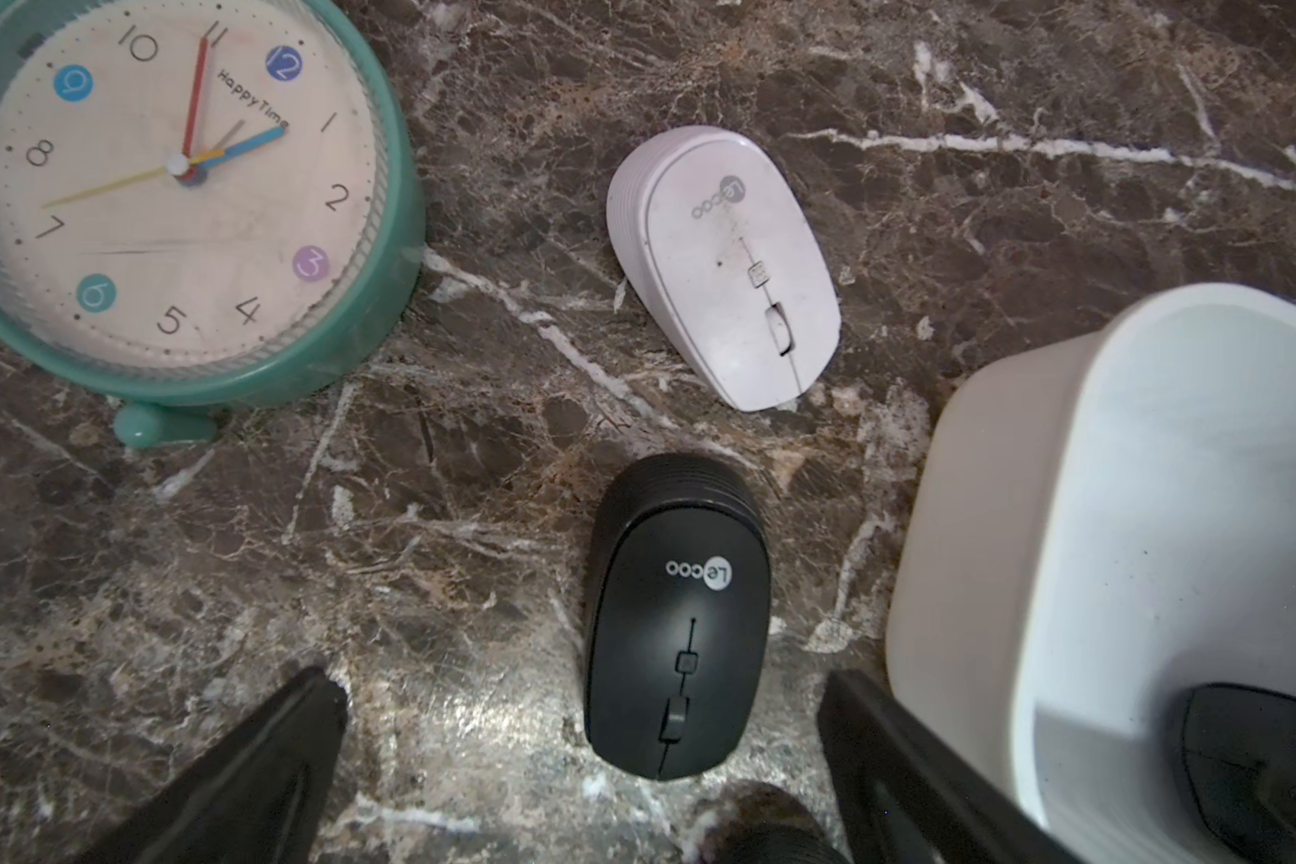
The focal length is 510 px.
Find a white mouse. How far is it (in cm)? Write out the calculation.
Pixel: (717, 247)
Endpoints: (654, 137), (799, 395)
Apparent size = √((799 - 654)² + (395 - 137)²) = 296 px
Physical size ≈ 9.6 cm
Depth = focal length · physical size / apparent size = 510 · 9.6 / 296 = 16.5 cm
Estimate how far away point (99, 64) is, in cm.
14.8
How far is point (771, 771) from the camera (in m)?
0.183
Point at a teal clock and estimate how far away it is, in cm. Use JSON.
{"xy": [172, 203], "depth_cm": 14.7}
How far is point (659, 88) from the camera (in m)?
0.198
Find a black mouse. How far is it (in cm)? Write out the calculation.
Pixel: (682, 566)
Endpoints: (586, 615), (767, 618)
Apparent size = √((767 - 586)² + (618 - 615)²) = 181 px
Physical size ≈ 5.7 cm
Depth = focal length · physical size / apparent size = 510 · 5.7 / 181 = 16.1 cm
